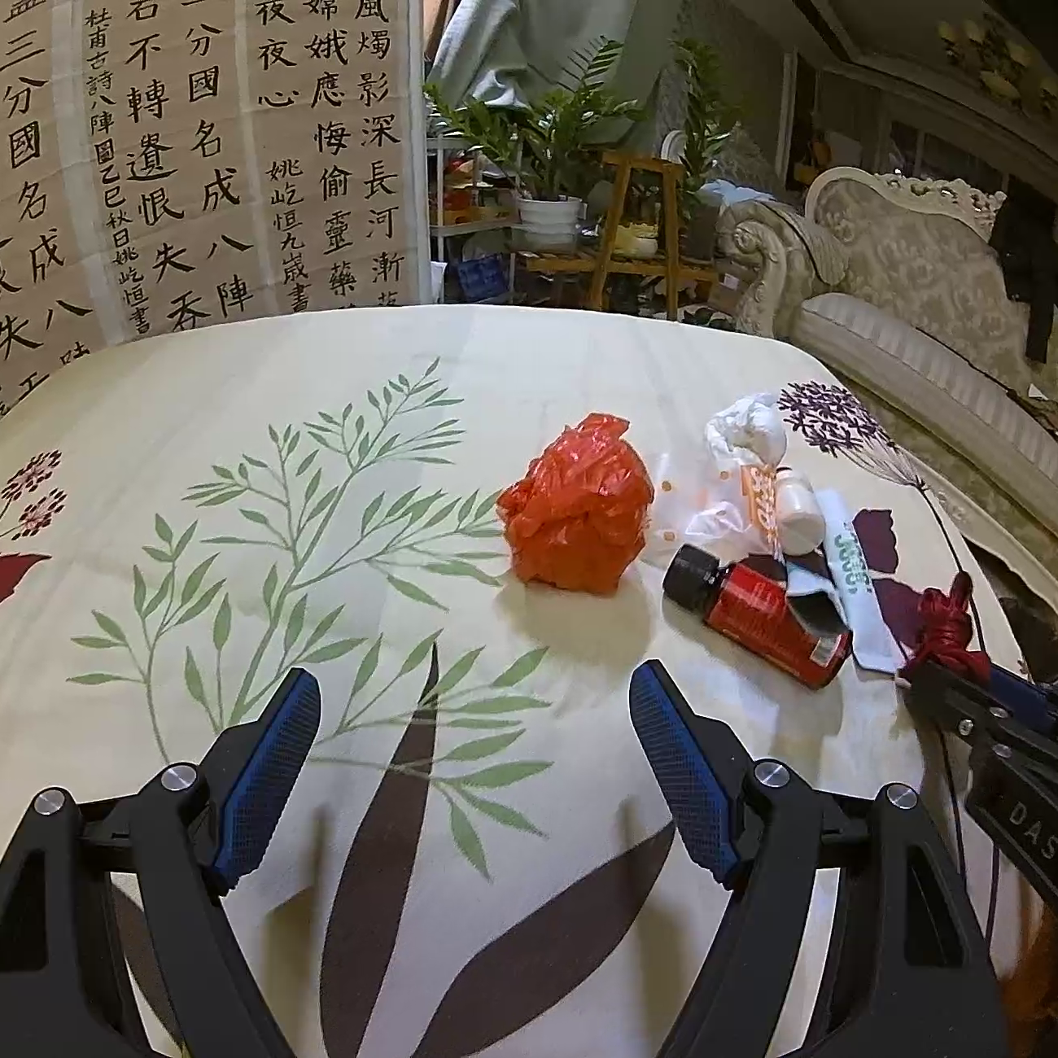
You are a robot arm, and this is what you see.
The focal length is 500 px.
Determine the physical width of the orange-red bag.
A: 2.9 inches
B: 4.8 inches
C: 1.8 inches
C: 1.8 inches
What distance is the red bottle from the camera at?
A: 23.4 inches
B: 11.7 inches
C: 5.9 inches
C: 5.9 inches
